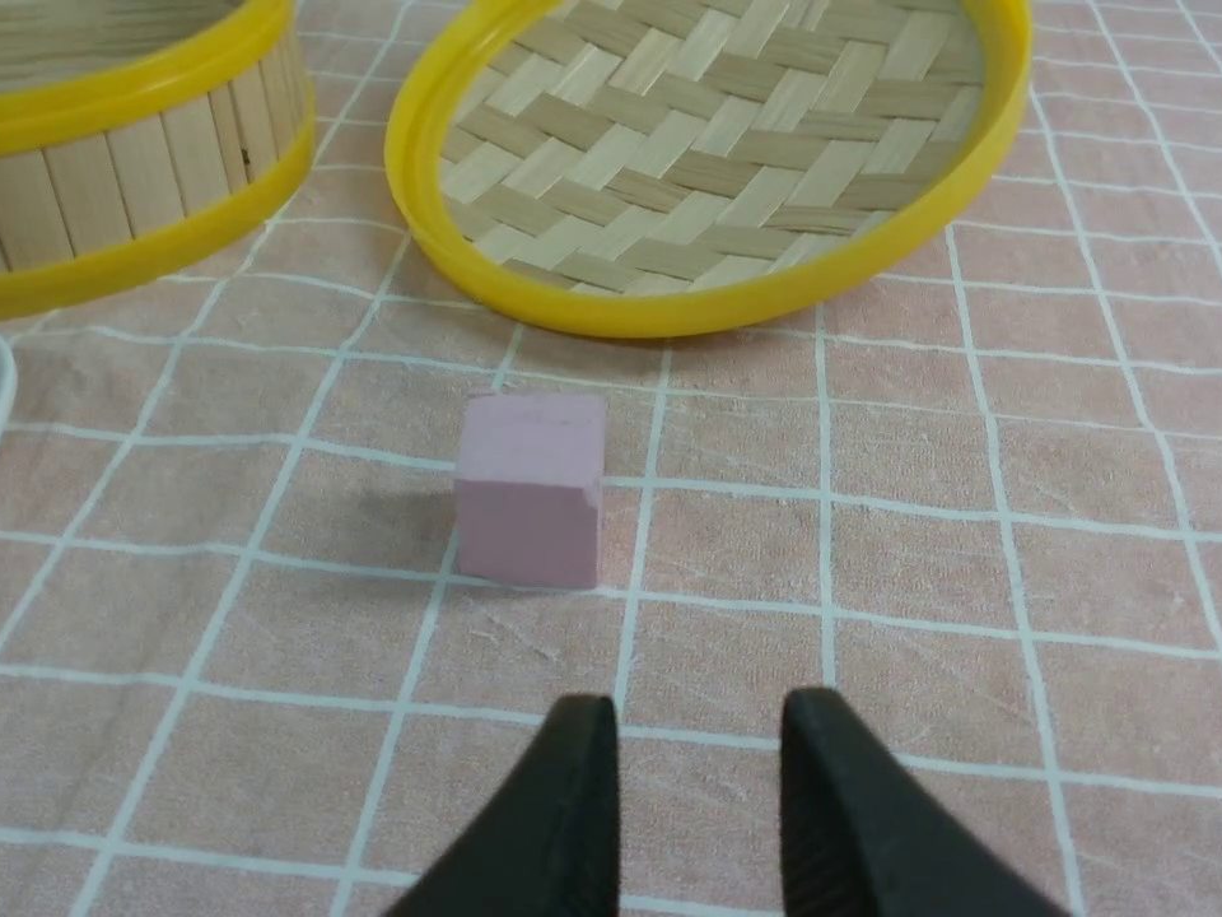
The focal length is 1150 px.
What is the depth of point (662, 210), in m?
0.395
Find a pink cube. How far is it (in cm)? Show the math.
Position in the image: (531, 437)
Edges: (525, 585), (532, 395)
Size in the image = sqrt((532 - 525)**2 + (585 - 395)**2) = 190 px
Physical size ~ 4.6 cm
Depth = focal length * physical size / size in the image = 1150 * 4.6 / 190 = 27.8 cm
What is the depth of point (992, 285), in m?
0.395
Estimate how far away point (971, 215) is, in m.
0.430
